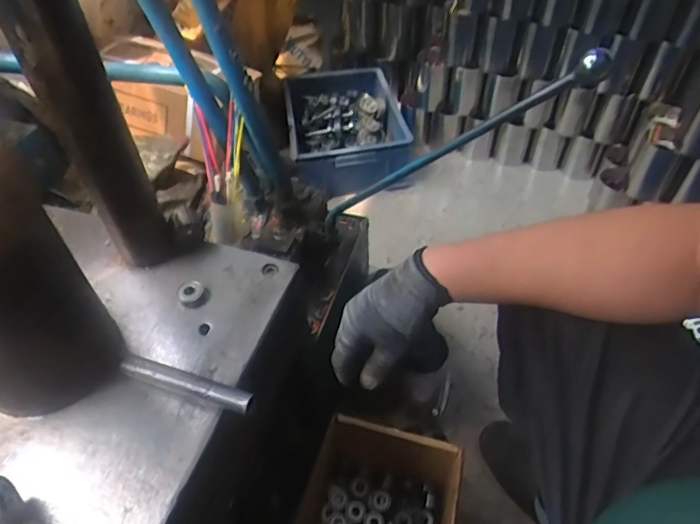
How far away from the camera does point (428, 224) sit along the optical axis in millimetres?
1257

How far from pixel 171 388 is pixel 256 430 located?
0.321m

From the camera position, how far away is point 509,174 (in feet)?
4.498

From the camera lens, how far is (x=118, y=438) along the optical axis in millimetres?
470

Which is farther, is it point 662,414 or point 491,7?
point 491,7

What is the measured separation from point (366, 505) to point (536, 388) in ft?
1.229

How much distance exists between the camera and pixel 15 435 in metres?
0.477

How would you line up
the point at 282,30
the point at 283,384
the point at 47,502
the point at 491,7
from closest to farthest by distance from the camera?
the point at 47,502 < the point at 283,384 < the point at 491,7 < the point at 282,30

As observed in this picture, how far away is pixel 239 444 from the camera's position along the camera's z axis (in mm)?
772

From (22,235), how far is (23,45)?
15.8 centimetres

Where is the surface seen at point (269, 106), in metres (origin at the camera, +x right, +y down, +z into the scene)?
(-0.220, -0.424, 1.403)

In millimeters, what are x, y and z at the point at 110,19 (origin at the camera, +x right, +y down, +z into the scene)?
(-585, -594, 1264)

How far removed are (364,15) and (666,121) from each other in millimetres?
804

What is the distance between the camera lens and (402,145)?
1246 mm

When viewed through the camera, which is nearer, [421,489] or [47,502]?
[47,502]

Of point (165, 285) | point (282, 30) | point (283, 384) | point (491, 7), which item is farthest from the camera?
point (282, 30)

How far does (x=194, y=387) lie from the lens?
488 mm

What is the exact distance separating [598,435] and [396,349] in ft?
0.714

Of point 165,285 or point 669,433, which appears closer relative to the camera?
point 669,433

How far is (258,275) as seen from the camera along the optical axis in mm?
599

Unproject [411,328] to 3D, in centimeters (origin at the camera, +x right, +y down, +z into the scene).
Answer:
(5.9, 6.3, 49.2)

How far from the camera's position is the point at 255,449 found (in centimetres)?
78.1

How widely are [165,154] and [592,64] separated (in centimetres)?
62.3
